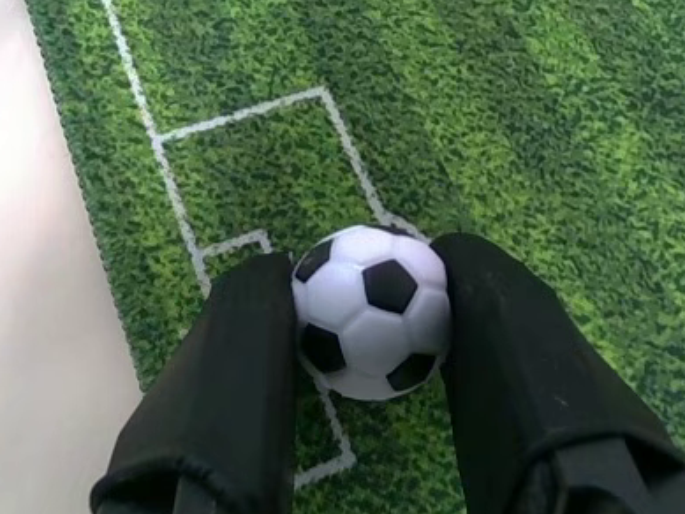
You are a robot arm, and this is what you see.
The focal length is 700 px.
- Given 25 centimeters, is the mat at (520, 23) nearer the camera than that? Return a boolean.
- True
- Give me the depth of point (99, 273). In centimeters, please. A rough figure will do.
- 11 centimeters
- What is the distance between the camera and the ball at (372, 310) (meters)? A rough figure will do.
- 0.08 meters
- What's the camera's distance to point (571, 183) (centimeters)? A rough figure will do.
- 12 centimeters
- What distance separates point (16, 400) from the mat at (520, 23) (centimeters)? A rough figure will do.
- 11 centimeters
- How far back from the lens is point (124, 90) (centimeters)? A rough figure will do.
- 12 centimeters
